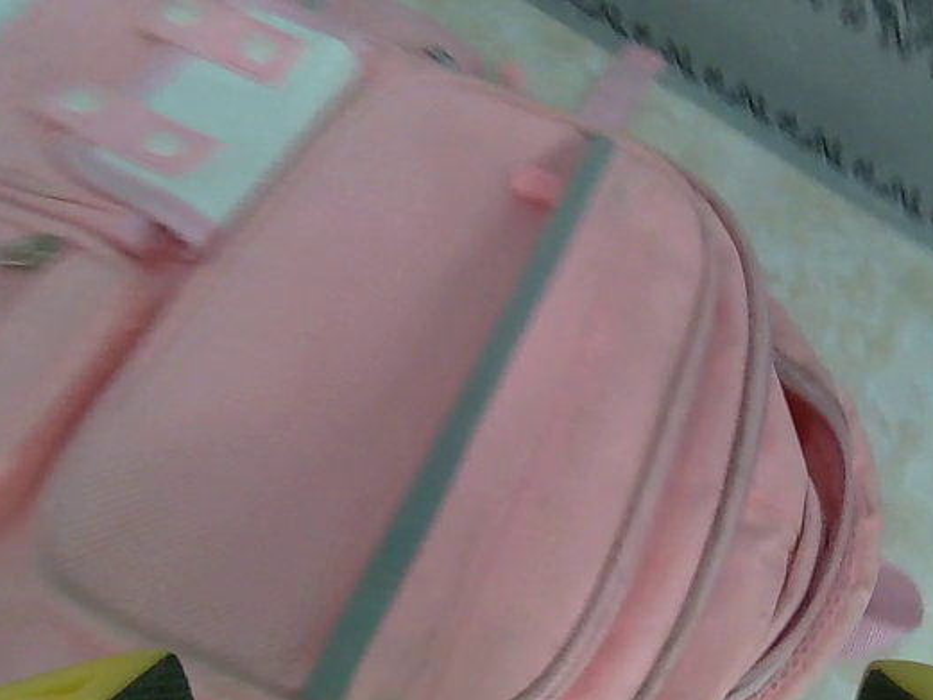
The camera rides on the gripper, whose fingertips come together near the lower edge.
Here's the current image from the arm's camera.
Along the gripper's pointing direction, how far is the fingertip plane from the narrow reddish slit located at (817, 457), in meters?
Roughly 0.157 m ahead of the tips.
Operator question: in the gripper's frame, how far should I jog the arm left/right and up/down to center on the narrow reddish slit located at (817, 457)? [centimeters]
Go 10.8 cm right and 4.7 cm down.
